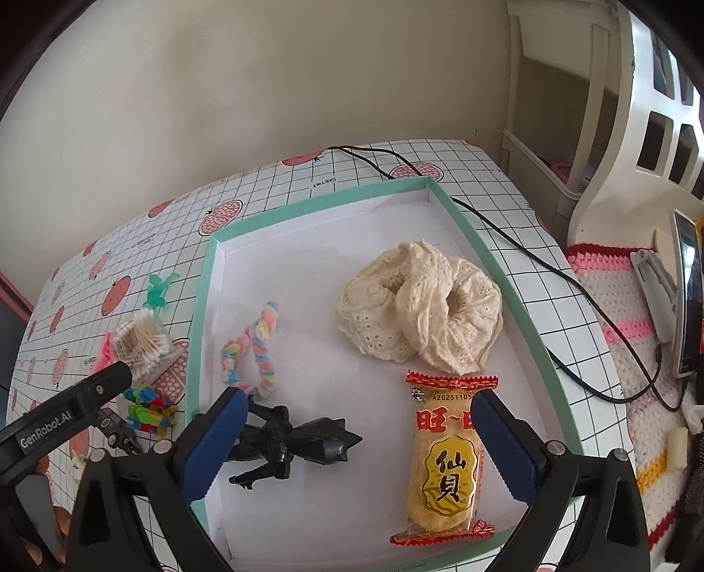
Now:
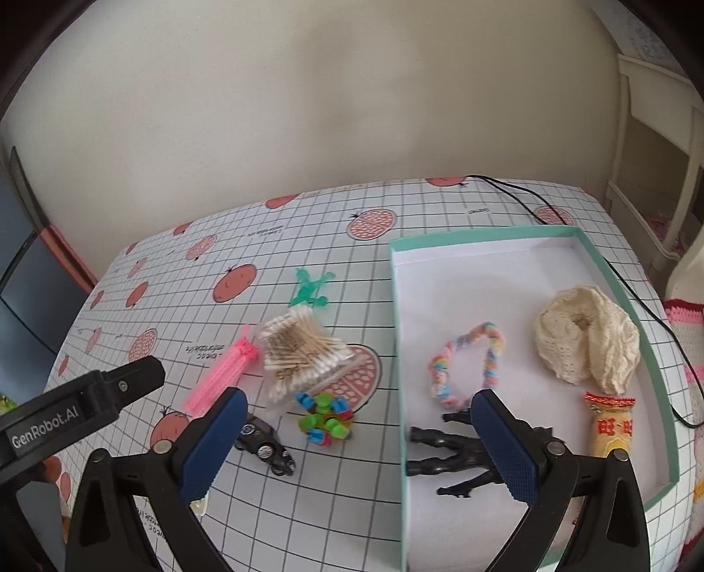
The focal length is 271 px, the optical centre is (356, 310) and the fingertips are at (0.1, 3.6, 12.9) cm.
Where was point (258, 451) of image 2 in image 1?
[109, 439]
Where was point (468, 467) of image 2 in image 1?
[253, 457]
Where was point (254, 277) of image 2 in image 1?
[128, 288]
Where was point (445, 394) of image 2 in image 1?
[233, 381]
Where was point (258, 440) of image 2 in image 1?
[110, 430]
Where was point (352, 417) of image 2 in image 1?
[174, 406]
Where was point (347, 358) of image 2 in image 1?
[168, 352]
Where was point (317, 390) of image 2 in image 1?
[149, 384]
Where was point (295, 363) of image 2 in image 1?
[132, 361]
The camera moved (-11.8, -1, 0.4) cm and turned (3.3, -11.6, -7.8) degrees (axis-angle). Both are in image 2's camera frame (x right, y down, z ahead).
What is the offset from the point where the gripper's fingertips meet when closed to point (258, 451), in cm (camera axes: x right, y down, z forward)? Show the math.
Match in image 1: (109, 439)
Lens distortion: too large to triangulate
Estimated depth: about 16.3 cm
Right of the camera: about -6.9 cm
Down from the camera: about 9.9 cm
From the fingertips = (right, down, depth) - fingertips = (-6.9, 9.9, 16.3) - (0.1, 3.6, 12.9) = (-7.0, 6.3, 3.4) cm
Between the fingers? no
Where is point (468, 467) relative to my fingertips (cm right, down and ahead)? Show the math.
Match in image 1: (253, 457)
Lens distortion: too large to triangulate
Estimated depth: about 13.7 cm
Right of the camera: about 7.0 cm
Down from the camera: about 9.8 cm
From the fingertips = (right, down, depth) - fingertips = (7.0, 9.8, 13.7) - (0.1, 3.6, 12.9) = (6.9, 6.2, 0.8) cm
Between the fingers? no
